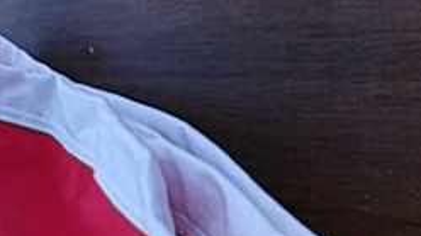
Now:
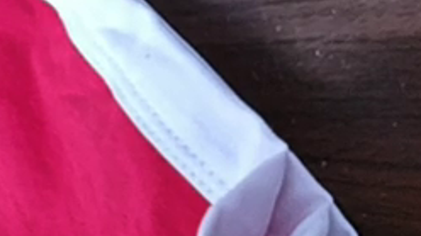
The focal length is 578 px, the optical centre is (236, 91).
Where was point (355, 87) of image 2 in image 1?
out of view
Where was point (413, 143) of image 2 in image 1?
out of view
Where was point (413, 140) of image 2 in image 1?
out of view
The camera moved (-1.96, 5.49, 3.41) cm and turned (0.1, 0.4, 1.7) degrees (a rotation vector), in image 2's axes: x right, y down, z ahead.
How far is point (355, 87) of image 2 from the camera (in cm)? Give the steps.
Match in image 1: out of view, so can't triangulate
Depth ≈ 11.0 cm
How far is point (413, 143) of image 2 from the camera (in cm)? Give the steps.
Match in image 1: out of view, so can't triangulate
Depth ≈ 10.3 cm
